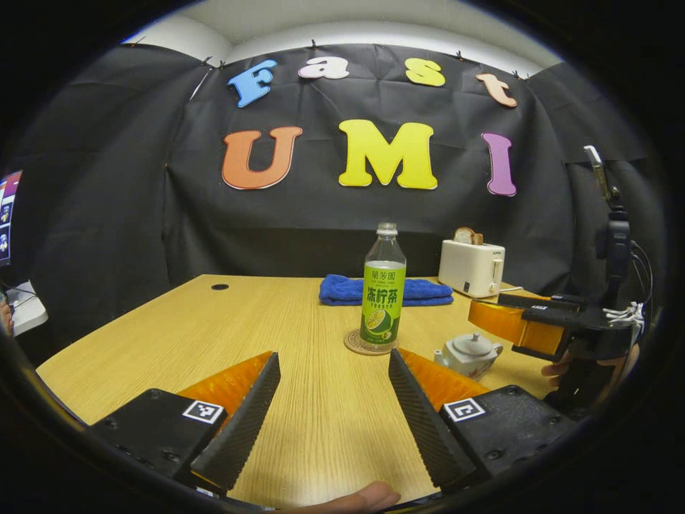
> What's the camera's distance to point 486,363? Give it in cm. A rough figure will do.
Looks like 19 centimetres.
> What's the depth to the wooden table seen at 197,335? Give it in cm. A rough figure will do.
30 centimetres.
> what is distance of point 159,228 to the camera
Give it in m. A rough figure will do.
Depth: 0.63 metres.
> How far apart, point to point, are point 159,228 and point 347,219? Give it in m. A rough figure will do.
Around 0.68 metres.
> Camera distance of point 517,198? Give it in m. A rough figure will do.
The depth is 0.66 metres.
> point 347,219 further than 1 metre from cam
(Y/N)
N
